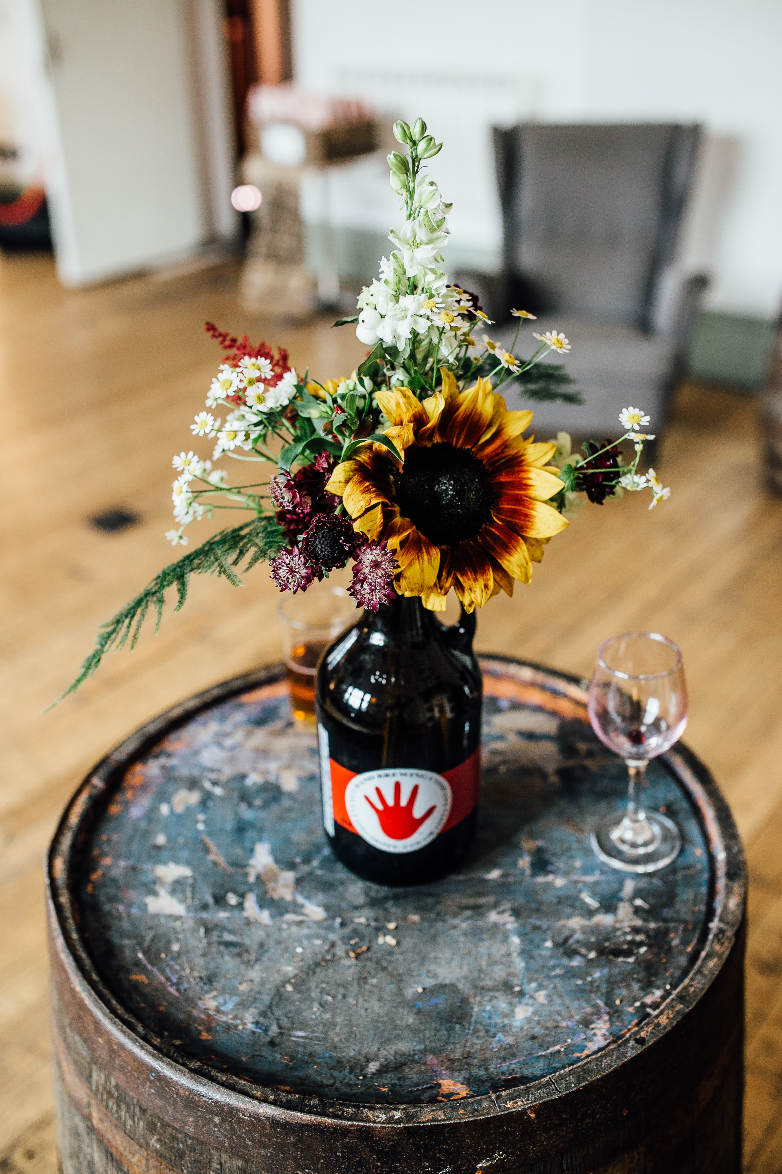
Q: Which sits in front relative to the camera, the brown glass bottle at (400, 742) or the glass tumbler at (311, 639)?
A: the brown glass bottle
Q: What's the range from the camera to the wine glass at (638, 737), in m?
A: 1.19 m
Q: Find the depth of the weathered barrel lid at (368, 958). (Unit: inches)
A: 44 in
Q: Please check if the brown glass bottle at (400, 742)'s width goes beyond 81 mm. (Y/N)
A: Y
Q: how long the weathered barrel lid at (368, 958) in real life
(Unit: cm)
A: 52 cm
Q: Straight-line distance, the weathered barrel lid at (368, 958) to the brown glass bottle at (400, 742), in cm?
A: 17 cm
